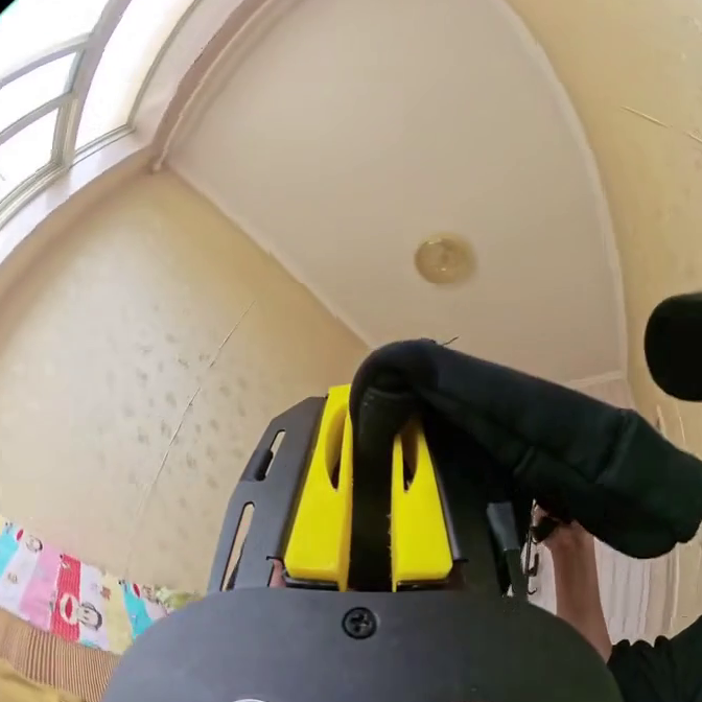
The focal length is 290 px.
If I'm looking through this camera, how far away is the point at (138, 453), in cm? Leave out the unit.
130.1

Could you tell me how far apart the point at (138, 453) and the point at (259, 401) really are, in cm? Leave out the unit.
86.0

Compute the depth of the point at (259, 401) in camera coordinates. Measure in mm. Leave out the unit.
1950

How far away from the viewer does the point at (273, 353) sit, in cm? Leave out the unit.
215.8

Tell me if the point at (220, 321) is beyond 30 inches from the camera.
Yes

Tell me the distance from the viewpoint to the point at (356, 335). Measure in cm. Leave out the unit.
282.4

